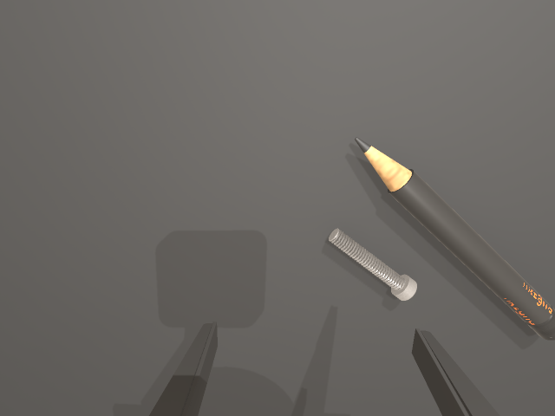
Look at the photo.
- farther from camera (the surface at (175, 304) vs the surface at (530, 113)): The surface at (175, 304).
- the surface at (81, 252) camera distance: 190 mm.
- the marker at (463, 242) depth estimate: 162 mm.
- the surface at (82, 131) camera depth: 168 mm.
